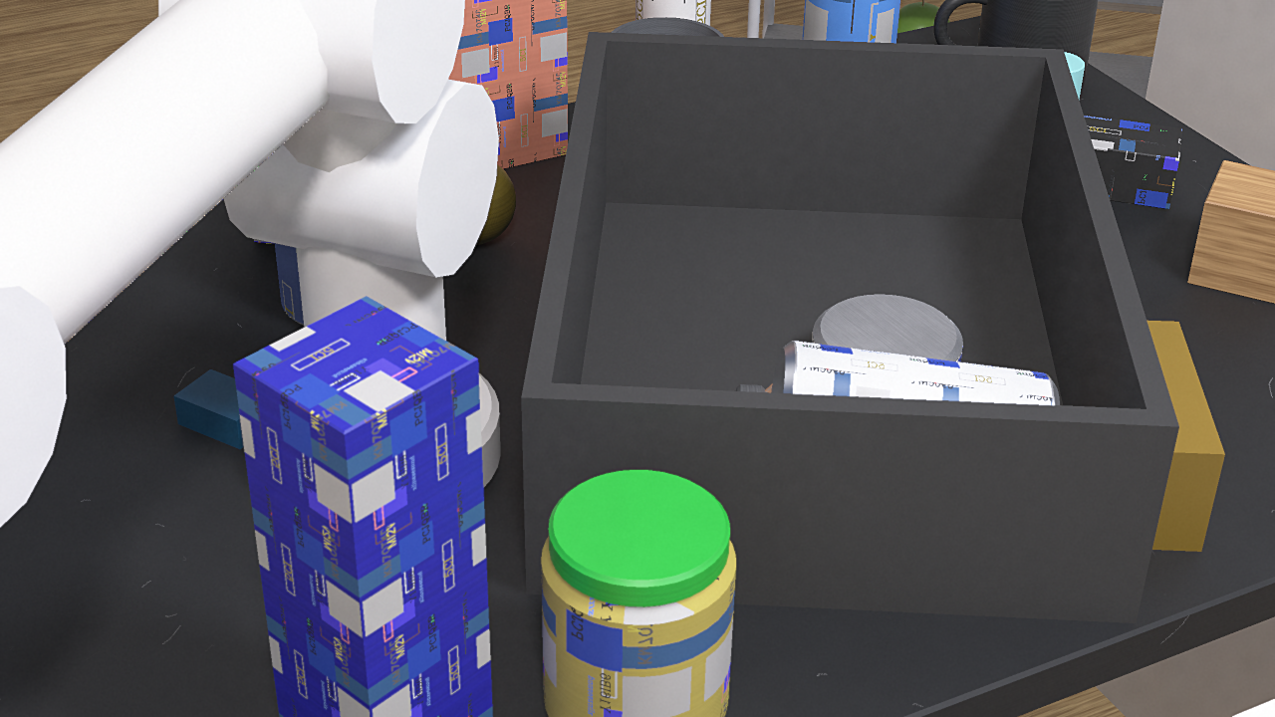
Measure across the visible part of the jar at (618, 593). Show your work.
Physical span ≈ 8.2 cm
Endpoints: (542, 593), (733, 593)
Apparent span = 733 - 542 = 191 px
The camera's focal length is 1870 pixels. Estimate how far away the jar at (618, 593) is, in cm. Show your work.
Depth = focal length × physical span / apparent span = 1870 × 8.2 / 191 = 80.3 cm
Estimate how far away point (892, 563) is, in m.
0.90
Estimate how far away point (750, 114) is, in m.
1.20
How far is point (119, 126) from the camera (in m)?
0.72
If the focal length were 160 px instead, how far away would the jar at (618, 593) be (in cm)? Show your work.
Depth = focal length × physical span / apparent span = 160 × 8.2 / 191 = 6.9 cm
